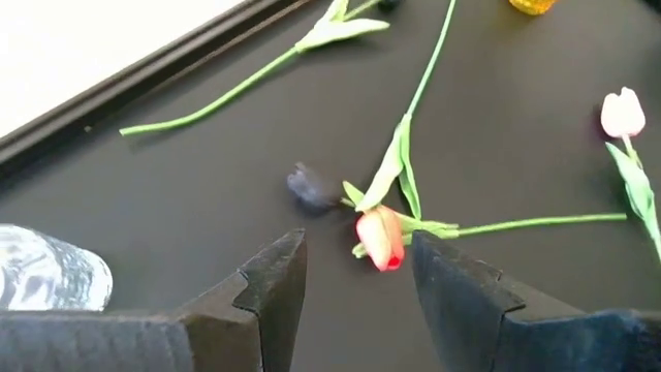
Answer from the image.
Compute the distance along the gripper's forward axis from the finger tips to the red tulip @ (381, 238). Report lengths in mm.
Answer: Approx. 128 mm
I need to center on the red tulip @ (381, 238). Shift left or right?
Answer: Right
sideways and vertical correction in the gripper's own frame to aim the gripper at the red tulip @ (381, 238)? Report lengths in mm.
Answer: 26 mm to the right, 66 mm down
